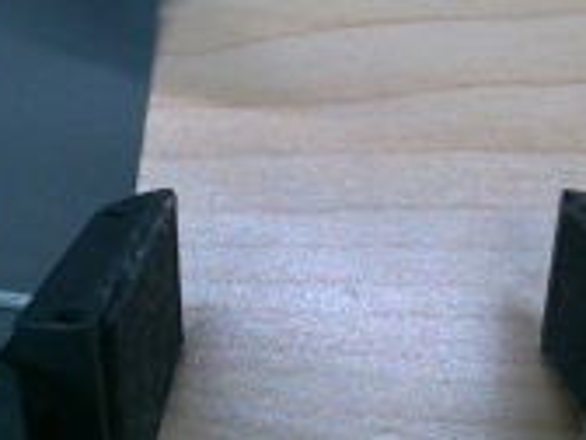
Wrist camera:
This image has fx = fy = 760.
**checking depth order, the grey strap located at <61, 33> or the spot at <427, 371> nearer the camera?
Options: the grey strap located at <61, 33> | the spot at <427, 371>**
the spot at <427, 371>

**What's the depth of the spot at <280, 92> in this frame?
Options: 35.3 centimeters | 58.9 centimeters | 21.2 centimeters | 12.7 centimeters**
12.7 centimeters

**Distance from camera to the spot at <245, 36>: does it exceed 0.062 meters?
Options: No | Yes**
Yes

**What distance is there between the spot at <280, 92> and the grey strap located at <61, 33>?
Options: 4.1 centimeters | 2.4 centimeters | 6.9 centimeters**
4.1 centimeters

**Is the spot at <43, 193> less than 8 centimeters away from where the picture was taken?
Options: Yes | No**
No

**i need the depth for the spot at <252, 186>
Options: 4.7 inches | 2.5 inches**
4.7 inches

